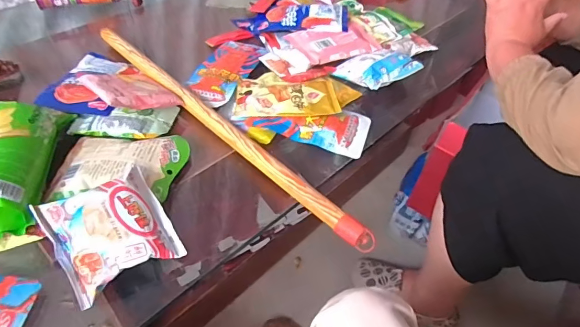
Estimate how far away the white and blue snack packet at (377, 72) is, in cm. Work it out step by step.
Opposite edges: (331, 74), (423, 65)
True size ≈ 15.8 cm
Apparent size = √((423 − 331)² + (74 − 65)²) = 92 px
Focal length ≈ 400 px
Depth = focal length × true size / apparent size = 400 × 15.8 / 92 = 68.7 cm
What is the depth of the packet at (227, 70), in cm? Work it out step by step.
Opposite edges: (259, 45), (210, 106)
True size ≈ 13.2 cm
Apparent size = √((259 − 210)² + (106 − 45)²) = 78 px
Depth = focal length × true size / apparent size = 400 × 13.2 / 78 = 67.7 cm
